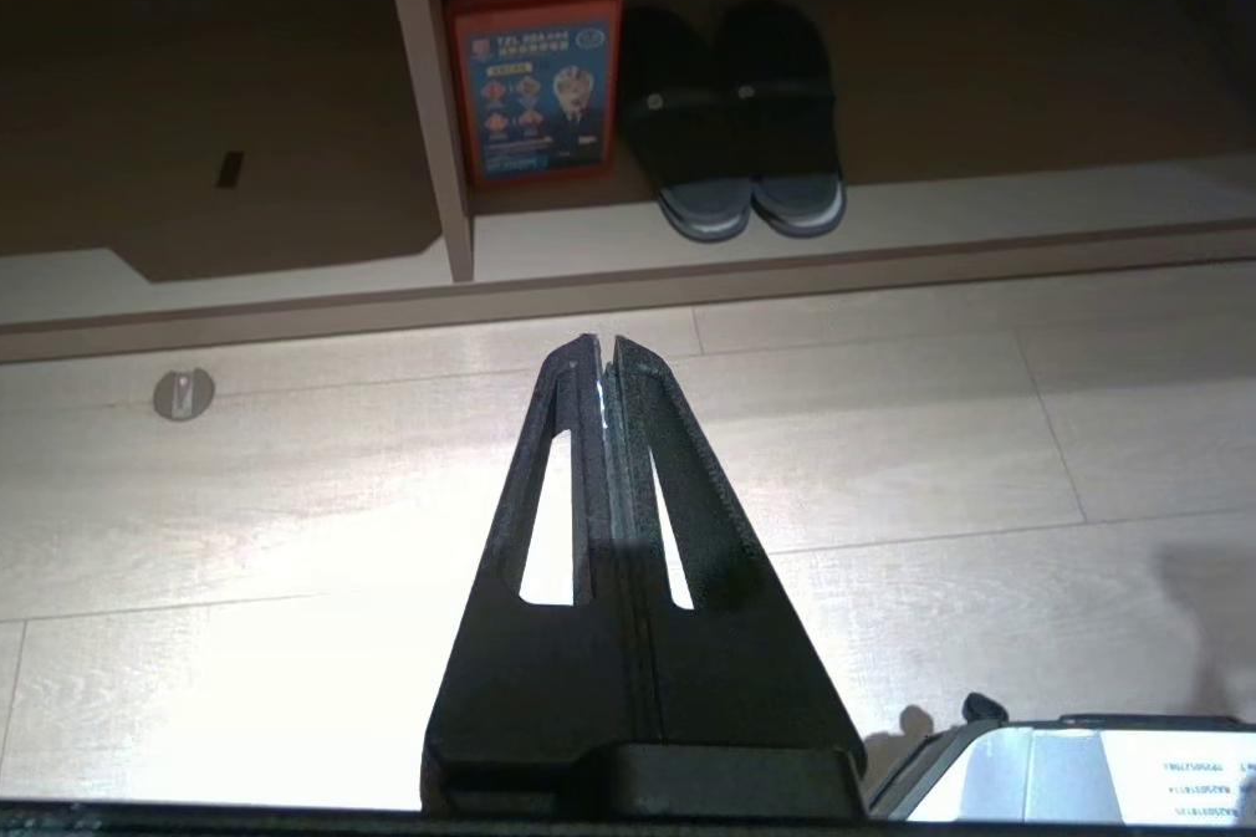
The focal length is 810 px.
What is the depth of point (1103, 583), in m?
0.687
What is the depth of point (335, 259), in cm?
74.9
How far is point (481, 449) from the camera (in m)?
0.750
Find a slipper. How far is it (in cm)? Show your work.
Pixel: (675, 126)
Endpoints: (626, 139), (727, 109)
Span in the image = √((727 - 626)² + (139 - 109)²) = 105 px
Real span ≈ 9.7 cm
Distance = focal length · real span / span in the image = 810 · 9.7 / 105 = 74.8 cm
